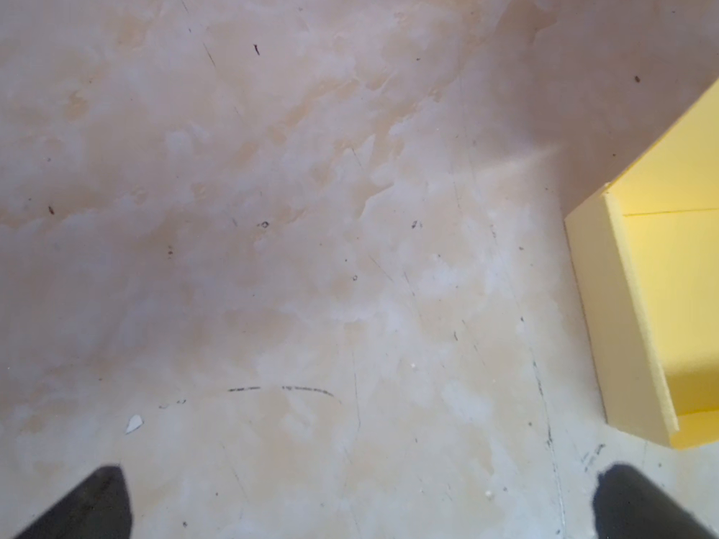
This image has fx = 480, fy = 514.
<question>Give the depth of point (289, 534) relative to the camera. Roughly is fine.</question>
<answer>0.22 metres</answer>
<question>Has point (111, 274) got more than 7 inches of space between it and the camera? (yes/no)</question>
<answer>yes</answer>
